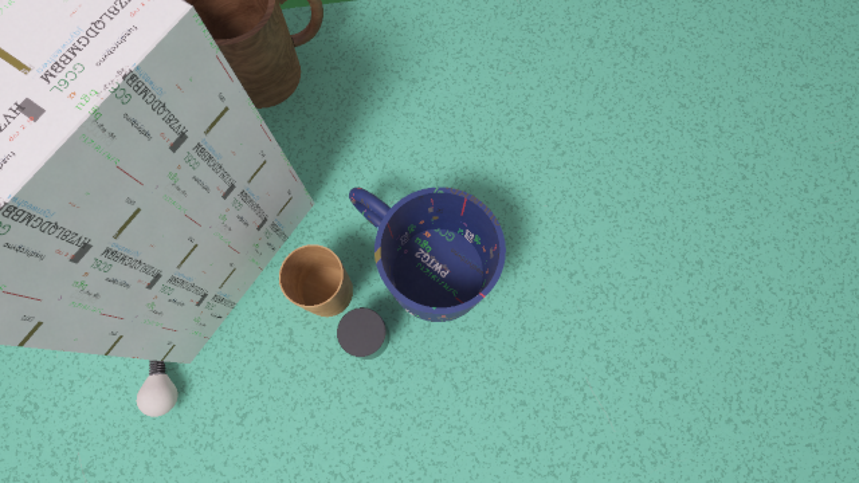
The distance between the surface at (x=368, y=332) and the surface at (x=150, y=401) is 15.9cm.
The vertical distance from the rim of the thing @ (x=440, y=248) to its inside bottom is 7.3cm.
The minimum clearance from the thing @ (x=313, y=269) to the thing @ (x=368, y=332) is 0.9cm.
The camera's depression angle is 75 degrees.
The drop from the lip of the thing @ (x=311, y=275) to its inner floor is 5.7cm.
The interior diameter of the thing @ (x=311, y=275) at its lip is 4.1cm.
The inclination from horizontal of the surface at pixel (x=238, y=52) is 89 degrees.
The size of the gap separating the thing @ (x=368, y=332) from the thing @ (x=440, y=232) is 1.6cm.
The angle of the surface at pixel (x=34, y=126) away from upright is 90 degrees.
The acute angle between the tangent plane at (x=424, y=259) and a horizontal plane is 0 degrees.
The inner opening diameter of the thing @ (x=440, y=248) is 7.8cm.
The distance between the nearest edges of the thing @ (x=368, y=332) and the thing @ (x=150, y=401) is 12.4cm.
